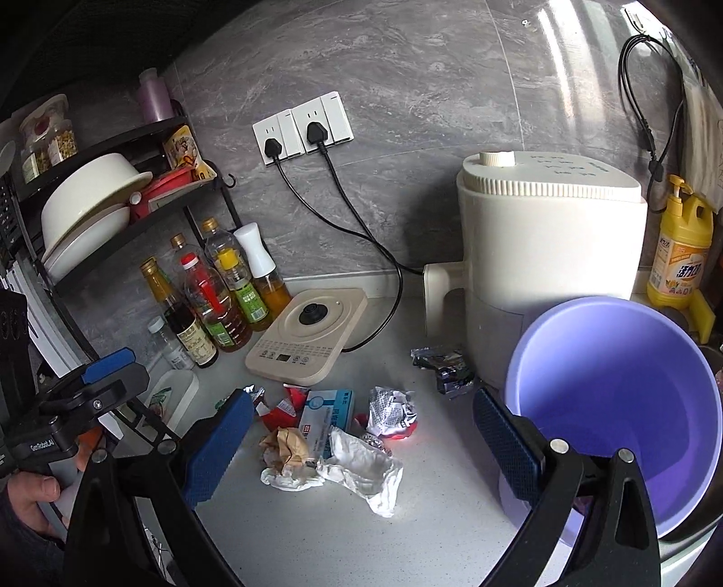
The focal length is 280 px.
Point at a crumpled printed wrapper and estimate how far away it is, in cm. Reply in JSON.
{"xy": [391, 411], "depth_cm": 28.3}
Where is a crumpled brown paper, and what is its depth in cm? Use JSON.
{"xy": [287, 447], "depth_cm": 27.1}
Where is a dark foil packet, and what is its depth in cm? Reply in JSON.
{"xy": [445, 366], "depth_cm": 31.7}
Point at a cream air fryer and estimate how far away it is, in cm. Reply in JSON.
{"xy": [551, 253], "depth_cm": 18.1}
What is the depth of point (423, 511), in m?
0.225
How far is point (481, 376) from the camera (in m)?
0.320
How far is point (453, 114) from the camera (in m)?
0.313
